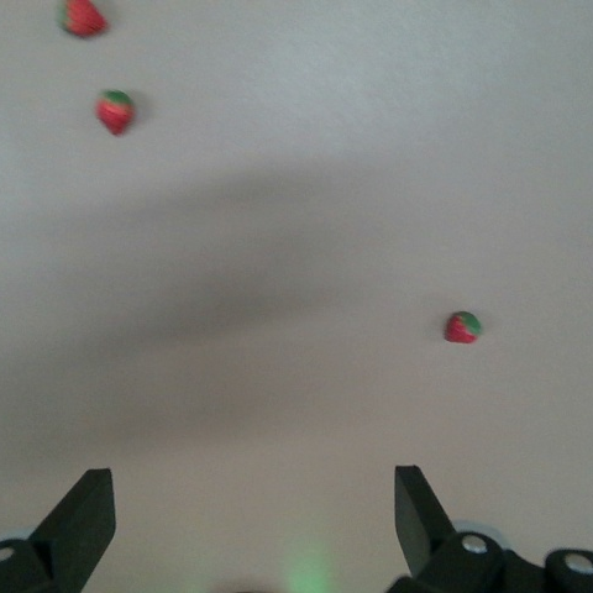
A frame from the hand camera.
1. What's the along-axis gap between the gripper tips and the small red green-topped strawberry at (115, 110) (inches)? Tell me briefly.
Approx. 11.4 inches.
2. Left or right of the claw is the small red green-topped strawberry at (115, 110)? Tell me briefly.
Left!
3. In the image seen by the wrist camera, must the arm shift upward or downward to aim at the small red green-topped strawberry at (115, 110)? Answer in a sentence.
It has to go up to point at the small red green-topped strawberry at (115, 110).
